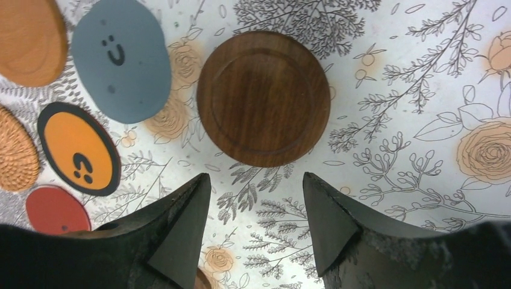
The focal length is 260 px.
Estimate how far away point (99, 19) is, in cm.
18.3
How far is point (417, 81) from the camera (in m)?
0.150
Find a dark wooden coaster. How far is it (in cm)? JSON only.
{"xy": [263, 98], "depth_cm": 17.0}
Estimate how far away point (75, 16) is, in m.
0.188
